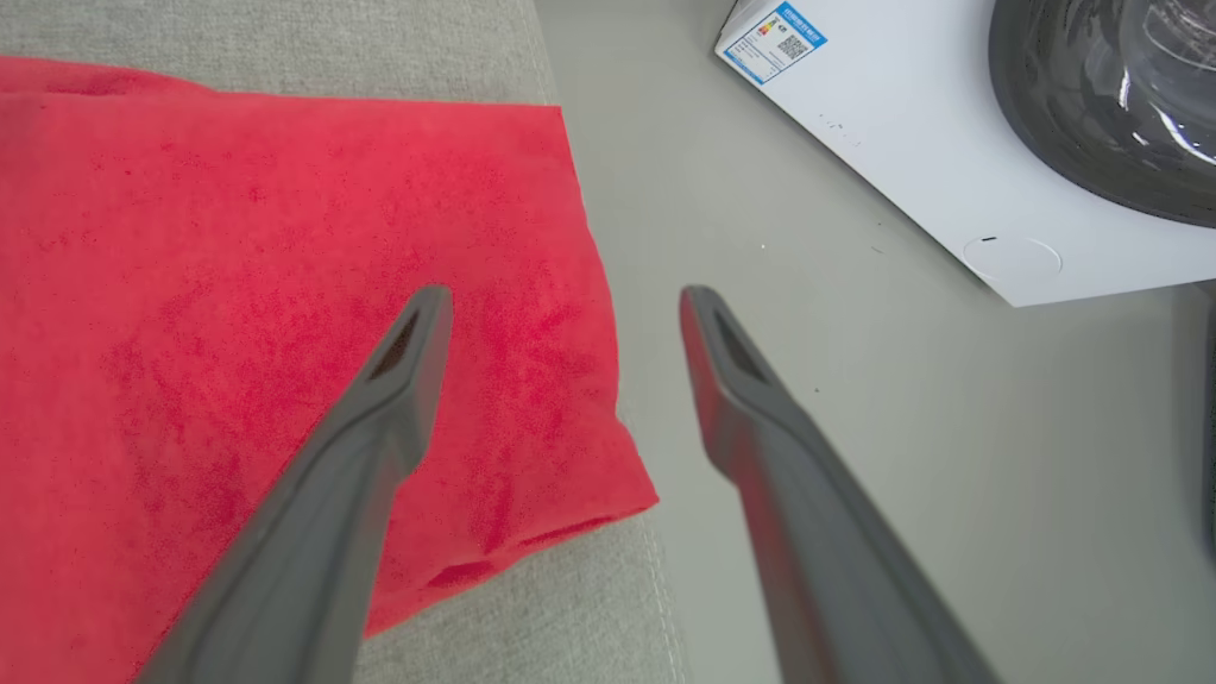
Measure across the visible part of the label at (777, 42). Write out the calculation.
Actual span: about 9.2 cm
Endpoints: (743, 70), (806, 20)
Span in pixels = sqrt((806 - 743)^2 + (70 - 20)^2) = 80 px
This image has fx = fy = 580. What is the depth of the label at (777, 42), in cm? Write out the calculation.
Distance = focal length * actual span / span in pixels = 580 * 9.2 / 80 = 66.7 cm
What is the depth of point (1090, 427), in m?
0.804
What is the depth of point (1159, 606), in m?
0.704
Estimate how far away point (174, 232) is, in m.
0.137
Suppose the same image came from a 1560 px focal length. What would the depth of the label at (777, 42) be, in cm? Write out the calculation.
Distance = focal length * actual span / span in pixels = 1560 * 9.2 / 80 = 179.4 cm
